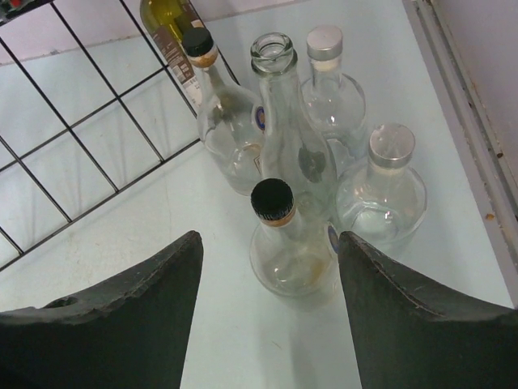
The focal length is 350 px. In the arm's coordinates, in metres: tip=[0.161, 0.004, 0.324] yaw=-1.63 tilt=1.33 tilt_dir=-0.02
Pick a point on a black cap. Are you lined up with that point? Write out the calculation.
Black cap: pixel (273, 194)
Where the gripper would land if lowered vertically: (318, 318)
Offset right in the picture ≈ -0.010 m
Offset up in the picture ≈ 0.052 m
Picture right, in the arm's axes = (cos(yaw), sin(yaw)) = (cos(-1.63), sin(-1.63)) = (-0.059, -0.998)
Picture up, in the arm's axes = (-sin(yaw), cos(yaw)) = (0.998, -0.059)
Move = offset right · picture right + offset up · picture up = -0.010 · (-0.059, -0.998) + 0.052 · (0.998, -0.059) = (0.052, 0.007) m
Target = tip + move = (0.161, 0.004) + (0.052, 0.007) = (0.213, 0.011) m
Length of the move = √(0.052² + 0.007²) = 0.052 m
Lined up (within 0.02 m)? 0.052 ≥ 0.02, so no
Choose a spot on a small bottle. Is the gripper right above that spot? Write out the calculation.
Small bottle: pixel (382, 190)
Where the gripper would land if lowered vertically: (318, 318)
Offset right in the picture ≈ 0.073 m
Offset up in the picture ≈ 0.086 m
Picture right, in the arm's axes = (cos(yaw), sin(yaw)) = (cos(-1.63), sin(-1.63)) = (-0.059, -0.998)
Picture up, in the arm's axes = (-sin(yaw), cos(yaw)) = (0.998, -0.059)
Move = offset right · picture right + offset up · picture up = 0.073 · (-0.059, -0.998) + 0.086 · (0.998, -0.059) = (0.082, -0.078) m
Target = tip + move = (0.161, 0.004) + (0.082, -0.078) = (0.243, -0.074) m
Length of the move = √(0.082² + (-0.078)²) = 0.113 m
Lined up (within 0.02 m)? 0.113 ≥ 0.02, so no
